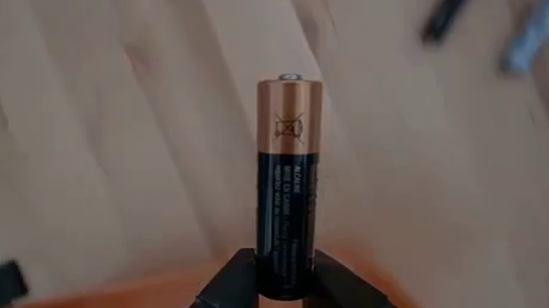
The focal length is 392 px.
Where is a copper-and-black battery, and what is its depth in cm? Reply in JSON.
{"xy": [288, 182], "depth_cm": 8.3}
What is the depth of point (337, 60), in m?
0.19
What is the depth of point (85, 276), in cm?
24.0
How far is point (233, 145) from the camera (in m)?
0.21
